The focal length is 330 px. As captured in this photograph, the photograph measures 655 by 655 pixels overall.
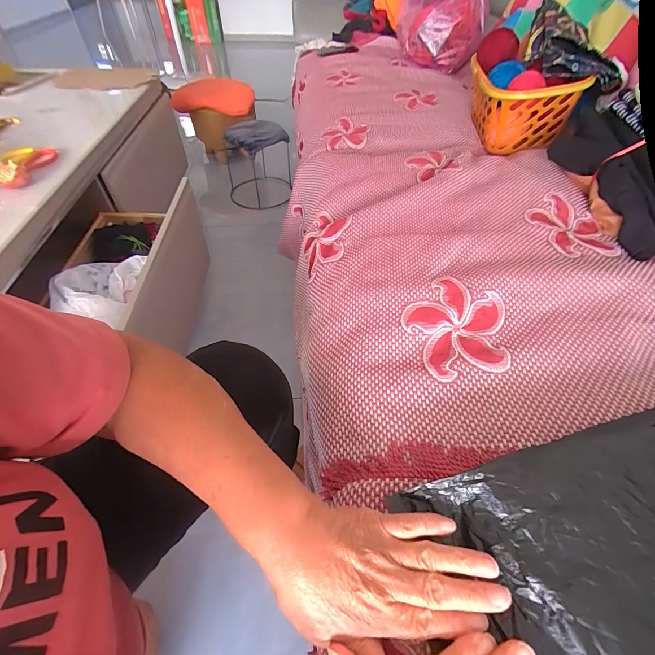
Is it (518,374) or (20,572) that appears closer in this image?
(20,572)

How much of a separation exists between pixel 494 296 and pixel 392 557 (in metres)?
0.329

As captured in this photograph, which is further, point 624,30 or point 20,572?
point 624,30

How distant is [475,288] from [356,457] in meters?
0.268

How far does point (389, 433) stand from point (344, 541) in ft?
0.389

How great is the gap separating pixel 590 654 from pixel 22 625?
344mm

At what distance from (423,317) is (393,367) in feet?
0.274

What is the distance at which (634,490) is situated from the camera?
0.846 ft

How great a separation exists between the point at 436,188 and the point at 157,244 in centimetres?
56.3

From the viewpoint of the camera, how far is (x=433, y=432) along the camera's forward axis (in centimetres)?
33.3

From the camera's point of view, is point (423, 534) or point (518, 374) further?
point (518, 374)

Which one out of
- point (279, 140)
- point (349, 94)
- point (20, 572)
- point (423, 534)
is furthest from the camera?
point (279, 140)

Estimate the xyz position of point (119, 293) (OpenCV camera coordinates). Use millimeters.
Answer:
(-402, -65, 634)

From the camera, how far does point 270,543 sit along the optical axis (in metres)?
0.229

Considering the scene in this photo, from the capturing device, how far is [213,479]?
248mm

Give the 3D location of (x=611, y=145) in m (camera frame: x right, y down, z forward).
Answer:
(0.507, -0.326, 0.586)

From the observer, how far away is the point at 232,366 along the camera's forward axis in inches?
14.87

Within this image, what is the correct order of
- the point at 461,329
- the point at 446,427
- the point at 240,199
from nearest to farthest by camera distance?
the point at 446,427
the point at 461,329
the point at 240,199

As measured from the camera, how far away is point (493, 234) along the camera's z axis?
0.515 m

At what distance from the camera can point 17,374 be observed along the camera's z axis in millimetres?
191

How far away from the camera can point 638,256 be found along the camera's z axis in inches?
18.78

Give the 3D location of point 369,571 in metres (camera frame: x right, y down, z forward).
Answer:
(0.030, 0.175, 0.235)

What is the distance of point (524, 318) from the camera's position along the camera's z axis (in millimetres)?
409
